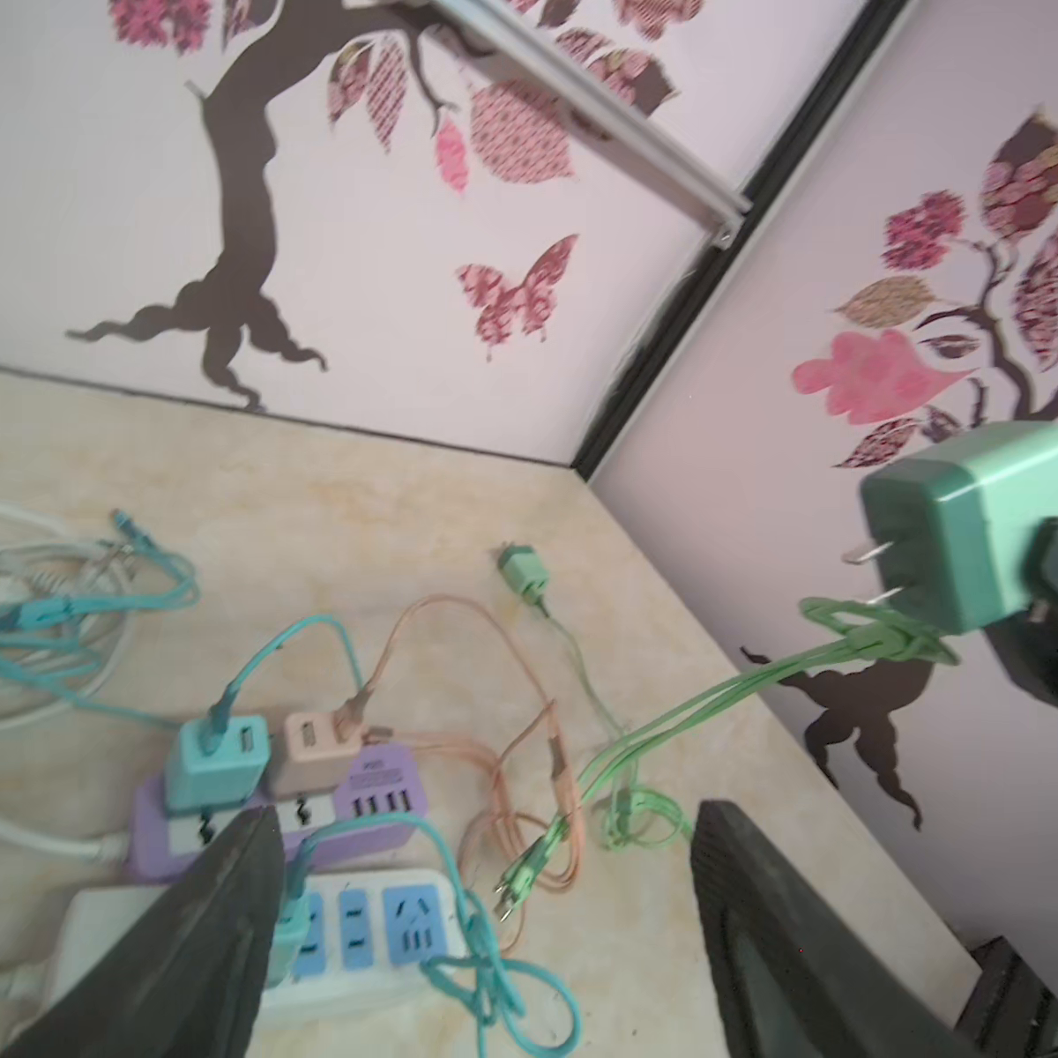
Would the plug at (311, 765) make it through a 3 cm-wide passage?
No.

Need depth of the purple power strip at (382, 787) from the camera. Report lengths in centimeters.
36.0 cm.

